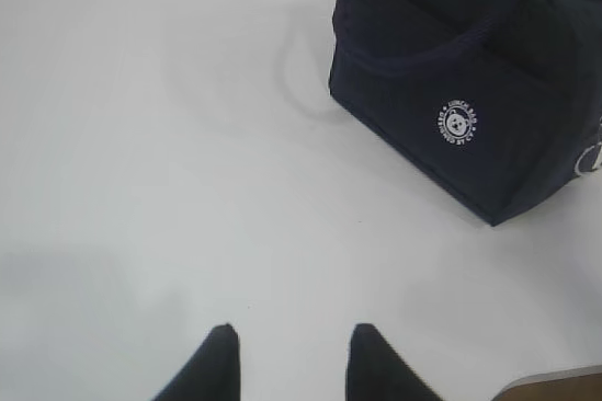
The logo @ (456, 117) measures 1.3 inches across.
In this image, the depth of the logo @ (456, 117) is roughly 16.3 inches.
